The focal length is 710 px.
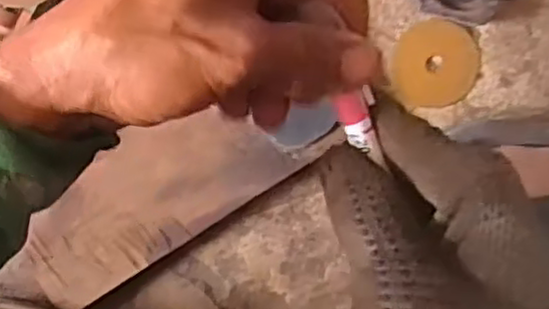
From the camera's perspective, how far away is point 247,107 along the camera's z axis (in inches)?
11.40

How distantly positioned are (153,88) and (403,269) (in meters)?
0.110

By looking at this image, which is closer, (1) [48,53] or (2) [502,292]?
(1) [48,53]

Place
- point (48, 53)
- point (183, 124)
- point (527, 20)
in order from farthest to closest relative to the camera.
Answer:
point (527, 20), point (183, 124), point (48, 53)

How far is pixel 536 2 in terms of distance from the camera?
2.217ft

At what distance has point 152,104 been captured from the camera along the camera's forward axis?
22.8 cm

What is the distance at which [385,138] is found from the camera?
0.285 m

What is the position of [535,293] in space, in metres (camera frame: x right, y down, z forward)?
(0.086, 0.047, 0.262)

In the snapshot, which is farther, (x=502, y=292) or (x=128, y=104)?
(x=502, y=292)

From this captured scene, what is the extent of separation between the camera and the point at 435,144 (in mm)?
279

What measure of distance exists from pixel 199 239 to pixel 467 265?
418 mm

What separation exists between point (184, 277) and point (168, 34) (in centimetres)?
47.4

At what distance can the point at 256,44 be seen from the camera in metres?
0.230

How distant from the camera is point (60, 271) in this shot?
636 mm

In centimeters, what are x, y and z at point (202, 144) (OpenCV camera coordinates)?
(-6.5, -0.9, 63.2)

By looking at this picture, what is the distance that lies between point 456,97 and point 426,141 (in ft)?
1.383

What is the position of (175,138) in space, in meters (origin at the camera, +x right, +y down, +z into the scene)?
(-0.088, -0.014, 0.618)

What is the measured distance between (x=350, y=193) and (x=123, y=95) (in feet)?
0.324

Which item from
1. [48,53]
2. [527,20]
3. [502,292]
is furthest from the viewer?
[527,20]

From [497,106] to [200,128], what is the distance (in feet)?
0.888

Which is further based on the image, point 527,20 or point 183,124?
point 527,20

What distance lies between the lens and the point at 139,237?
64.1cm

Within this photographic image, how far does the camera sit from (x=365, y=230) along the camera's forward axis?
0.274 metres
